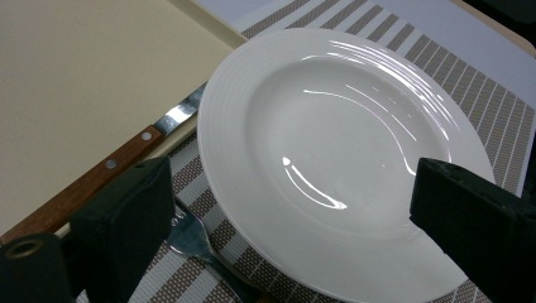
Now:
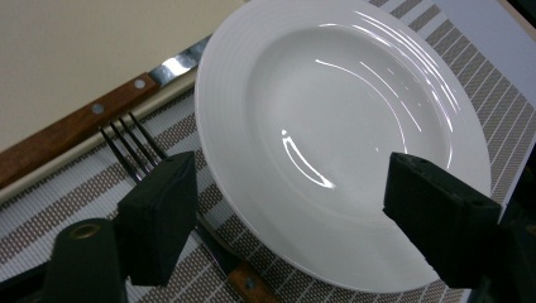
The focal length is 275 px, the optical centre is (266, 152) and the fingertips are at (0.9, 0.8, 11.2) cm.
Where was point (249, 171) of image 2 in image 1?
[257, 202]
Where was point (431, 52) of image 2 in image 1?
[412, 67]
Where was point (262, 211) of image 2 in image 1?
[274, 239]
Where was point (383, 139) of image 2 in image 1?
[383, 154]
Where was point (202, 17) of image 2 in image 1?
[197, 67]
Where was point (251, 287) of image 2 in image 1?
out of view
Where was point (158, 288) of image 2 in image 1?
out of view
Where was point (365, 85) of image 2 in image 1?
[355, 105]
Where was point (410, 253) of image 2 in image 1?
[432, 259]
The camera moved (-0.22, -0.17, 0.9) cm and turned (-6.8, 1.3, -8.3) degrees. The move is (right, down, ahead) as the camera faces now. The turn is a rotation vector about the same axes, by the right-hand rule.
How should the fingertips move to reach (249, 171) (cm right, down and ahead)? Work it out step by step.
In image 1: (257, 202)
Lens distortion: small
Without the rotation = (257, 202) rotated by (6.8, -1.3, 8.3) degrees = (246, 167)
Shift in y = 167 − 171 = -4 px, too small to triangulate
Depth ≈ 14.8 cm
Right of the camera = (x − centre x) × depth ÷ focal length = (249 − 266) × 14.8 ÷ 275 = -0.9 cm
Down from the camera = (y − centre y) × depth ÷ focal length = (171 − 152) × 14.8 ÷ 275 = 1.0 cm
Offset = (right, down, depth) − fingertips = (-0.9, 1.0, 14.8) − (0.9, 0.8, 11.2) = (-1.8, 0.2, 3.6) cm
If I closed now, would that point be between the fingertips? no
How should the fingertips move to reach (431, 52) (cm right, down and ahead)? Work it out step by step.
In image 1: (412, 67)
Lens distortion: small
Without the rotation = (412, 67) rotated by (6.8, -1.3, 8.3) degrees = (423, 54)
Shift in x = 423 − 431 = -8 px, too small to triangulate
Depth ≈ 22.3 cm
Right of the camera ≈ 13.5 cm
Down from the camera ≈ -8.2 cm
Offset = (right, down, depth) − fingertips = (13.5, -8.2, 22.3) − (0.9, 0.8, 11.2) = (12.6, -9.0, 11.1) cm
If I closed now, would that point be between the fingertips? no
